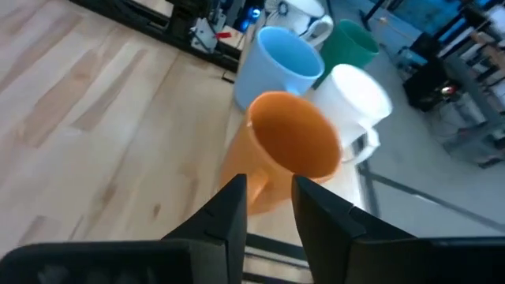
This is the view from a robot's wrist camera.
**Question:** To swap the places of the light blue cup at (274, 62) and the white cup at (351, 101), which way in the image must the light blue cup at (274, 62) move, left or right?
[1] right
[2] left
**Answer:** [1] right

**Question:** If this photo is mirrored horizontally, which side of the light blue cup at (274, 62) will the white cup at (351, 101) be on, left or right?
[1] left
[2] right
**Answer:** [1] left

